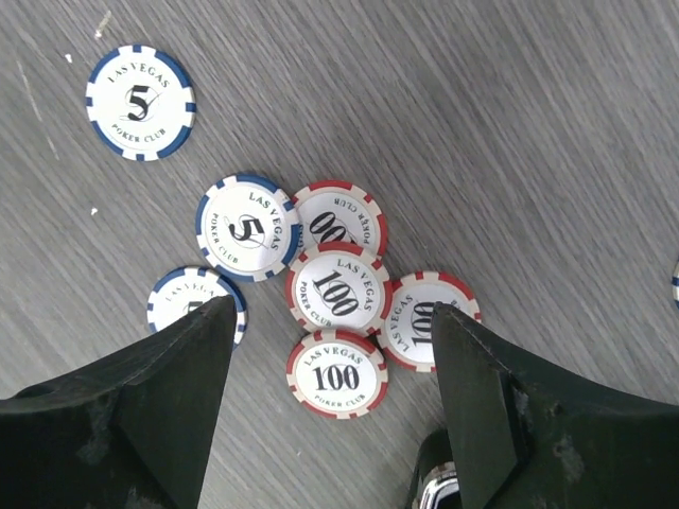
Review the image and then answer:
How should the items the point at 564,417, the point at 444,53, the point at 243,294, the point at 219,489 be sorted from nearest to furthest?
1. the point at 564,417
2. the point at 444,53
3. the point at 243,294
4. the point at 219,489

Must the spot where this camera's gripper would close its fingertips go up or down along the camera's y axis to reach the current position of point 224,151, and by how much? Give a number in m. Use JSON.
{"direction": "up", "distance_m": 0.055}

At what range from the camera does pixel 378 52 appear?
0.156 m

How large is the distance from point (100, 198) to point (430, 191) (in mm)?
125

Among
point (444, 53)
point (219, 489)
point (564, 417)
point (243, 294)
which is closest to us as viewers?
point (564, 417)

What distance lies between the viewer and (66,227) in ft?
0.590

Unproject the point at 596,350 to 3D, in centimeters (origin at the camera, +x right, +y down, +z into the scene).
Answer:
(9.8, 3.7, 17.3)

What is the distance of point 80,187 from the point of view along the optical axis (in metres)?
0.176

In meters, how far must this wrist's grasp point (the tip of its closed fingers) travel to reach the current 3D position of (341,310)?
0.024

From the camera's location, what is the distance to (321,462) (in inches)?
7.65

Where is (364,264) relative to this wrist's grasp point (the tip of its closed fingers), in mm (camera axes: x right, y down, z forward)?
(12, -14, 16)

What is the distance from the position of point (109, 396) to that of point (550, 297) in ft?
0.498

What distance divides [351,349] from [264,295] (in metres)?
0.040

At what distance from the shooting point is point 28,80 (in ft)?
0.551

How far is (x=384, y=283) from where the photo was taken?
6.55 inches

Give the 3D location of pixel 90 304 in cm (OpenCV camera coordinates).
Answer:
(-10.2, 2.1, 18.6)

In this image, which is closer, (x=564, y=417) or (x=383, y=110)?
(x=564, y=417)

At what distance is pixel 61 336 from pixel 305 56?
15.1cm

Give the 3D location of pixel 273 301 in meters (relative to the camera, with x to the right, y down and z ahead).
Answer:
(-0.026, 0.019, 0.180)

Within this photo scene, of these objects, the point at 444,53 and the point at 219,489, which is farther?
the point at 219,489

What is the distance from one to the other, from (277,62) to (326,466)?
16.2cm

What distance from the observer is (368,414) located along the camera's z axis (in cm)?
18.8

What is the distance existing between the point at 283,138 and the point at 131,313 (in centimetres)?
9.5

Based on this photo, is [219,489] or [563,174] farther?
[219,489]

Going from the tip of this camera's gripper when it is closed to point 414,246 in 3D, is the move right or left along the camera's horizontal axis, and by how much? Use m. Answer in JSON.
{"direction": "right", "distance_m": 0.031}

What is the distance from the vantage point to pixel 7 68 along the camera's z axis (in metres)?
0.168

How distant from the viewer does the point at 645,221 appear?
161 mm
